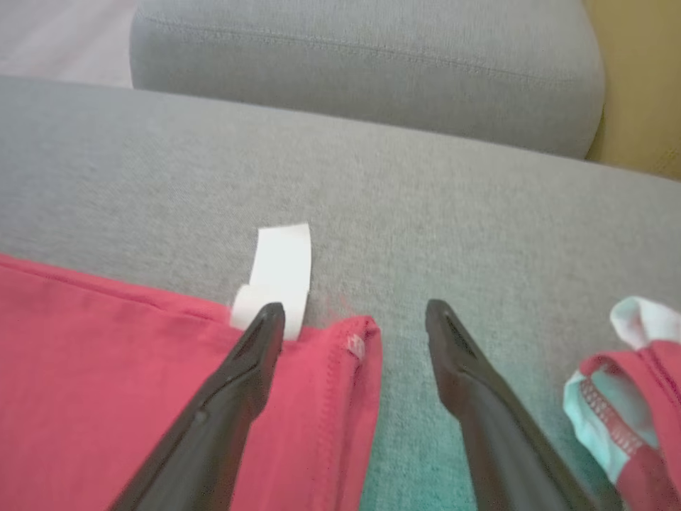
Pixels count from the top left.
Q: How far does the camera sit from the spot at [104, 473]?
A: About 0.10m.
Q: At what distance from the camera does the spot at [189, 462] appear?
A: About 0.06m.
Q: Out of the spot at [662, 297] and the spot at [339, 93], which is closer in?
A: The spot at [662, 297].
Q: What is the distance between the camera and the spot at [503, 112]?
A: About 0.38m.
